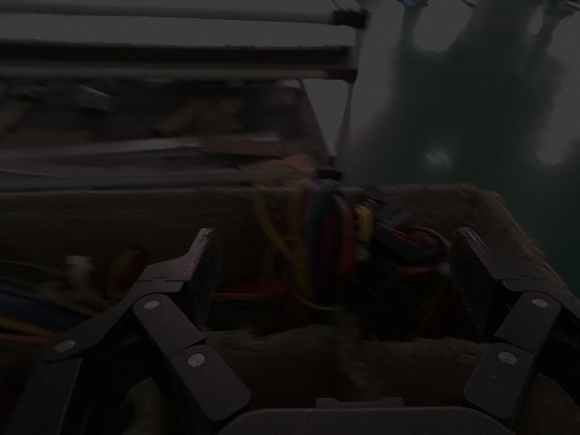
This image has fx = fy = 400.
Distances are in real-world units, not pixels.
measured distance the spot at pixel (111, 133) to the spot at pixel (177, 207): 118 centimeters.
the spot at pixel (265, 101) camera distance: 149 centimeters.
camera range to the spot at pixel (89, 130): 128 centimeters.
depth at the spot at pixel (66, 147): 120 centimeters.
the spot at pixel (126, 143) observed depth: 123 centimeters.
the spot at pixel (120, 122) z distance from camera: 133 centimeters.
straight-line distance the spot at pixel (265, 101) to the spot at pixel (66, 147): 68 centimeters.
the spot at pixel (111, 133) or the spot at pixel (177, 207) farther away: The spot at pixel (111, 133).
